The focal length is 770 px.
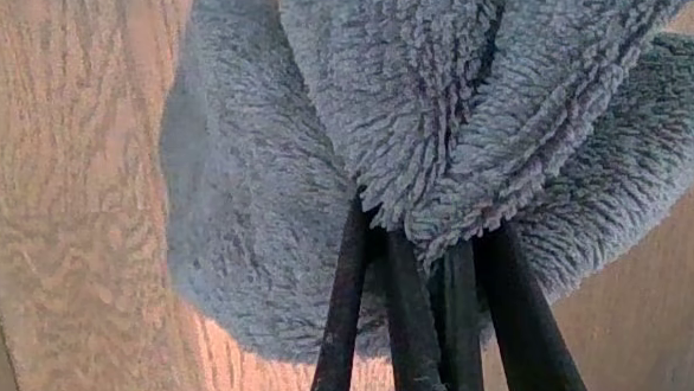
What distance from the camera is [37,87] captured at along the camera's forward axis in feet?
1.480

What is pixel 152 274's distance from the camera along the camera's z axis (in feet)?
1.612

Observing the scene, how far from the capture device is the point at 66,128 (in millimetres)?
460

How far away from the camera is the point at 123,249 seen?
1.593 ft

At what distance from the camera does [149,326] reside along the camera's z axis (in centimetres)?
50.4

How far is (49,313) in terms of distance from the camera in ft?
1.642

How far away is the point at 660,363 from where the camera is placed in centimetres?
50.2

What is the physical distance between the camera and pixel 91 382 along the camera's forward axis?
0.518 meters

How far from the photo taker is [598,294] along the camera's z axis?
0.488 metres
